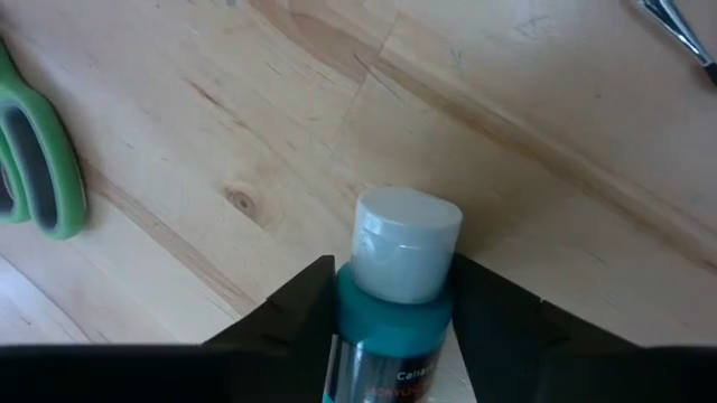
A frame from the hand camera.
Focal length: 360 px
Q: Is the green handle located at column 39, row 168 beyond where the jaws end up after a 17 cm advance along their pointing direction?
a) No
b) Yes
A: a)
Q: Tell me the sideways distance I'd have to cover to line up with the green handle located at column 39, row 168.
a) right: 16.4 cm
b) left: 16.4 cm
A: b)
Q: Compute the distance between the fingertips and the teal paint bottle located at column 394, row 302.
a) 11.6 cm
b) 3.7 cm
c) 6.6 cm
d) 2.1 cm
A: d)
